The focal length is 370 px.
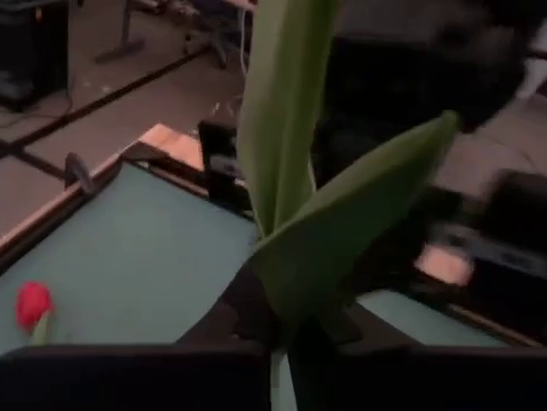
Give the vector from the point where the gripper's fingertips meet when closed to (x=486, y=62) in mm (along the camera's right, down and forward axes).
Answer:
(71, -69, 23)

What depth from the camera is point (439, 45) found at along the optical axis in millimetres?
132

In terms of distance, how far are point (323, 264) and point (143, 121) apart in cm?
250.8

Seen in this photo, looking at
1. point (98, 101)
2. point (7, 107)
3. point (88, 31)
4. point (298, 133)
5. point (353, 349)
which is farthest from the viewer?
point (88, 31)

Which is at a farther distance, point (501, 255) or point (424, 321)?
point (424, 321)

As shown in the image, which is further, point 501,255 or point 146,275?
point 146,275

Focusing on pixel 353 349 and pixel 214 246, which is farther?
pixel 214 246

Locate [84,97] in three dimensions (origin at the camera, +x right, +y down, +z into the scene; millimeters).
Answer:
(-1248, -712, 2344)

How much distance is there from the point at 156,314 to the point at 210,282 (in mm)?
82

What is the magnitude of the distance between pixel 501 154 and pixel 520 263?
13.495 feet

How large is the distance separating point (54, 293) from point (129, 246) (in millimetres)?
108

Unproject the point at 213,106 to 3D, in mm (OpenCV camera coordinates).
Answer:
(-470, -764, 2842)

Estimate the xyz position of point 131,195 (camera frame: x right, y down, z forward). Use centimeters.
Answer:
(-21.3, -1.5, 53.8)

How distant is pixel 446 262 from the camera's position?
0.64 metres

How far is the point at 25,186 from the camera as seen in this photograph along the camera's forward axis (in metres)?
1.62

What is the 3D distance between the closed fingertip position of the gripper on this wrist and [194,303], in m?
0.36

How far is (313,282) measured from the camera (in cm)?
7.8

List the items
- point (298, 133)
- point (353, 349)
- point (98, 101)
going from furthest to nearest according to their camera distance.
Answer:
point (98, 101), point (298, 133), point (353, 349)

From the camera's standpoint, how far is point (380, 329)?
0.06 meters

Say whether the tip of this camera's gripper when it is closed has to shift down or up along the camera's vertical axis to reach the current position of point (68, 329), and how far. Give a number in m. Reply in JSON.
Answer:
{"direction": "down", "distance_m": 0.108}

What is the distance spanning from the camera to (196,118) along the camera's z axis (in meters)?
2.62

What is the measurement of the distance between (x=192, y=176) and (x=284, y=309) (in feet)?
1.81

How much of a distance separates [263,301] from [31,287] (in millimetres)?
383

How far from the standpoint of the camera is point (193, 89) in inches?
115.95

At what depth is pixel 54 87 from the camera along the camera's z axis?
87.39 inches

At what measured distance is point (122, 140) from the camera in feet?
6.98

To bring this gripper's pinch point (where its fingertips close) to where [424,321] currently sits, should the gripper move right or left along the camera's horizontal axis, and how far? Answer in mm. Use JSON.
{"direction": "right", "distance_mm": 211}
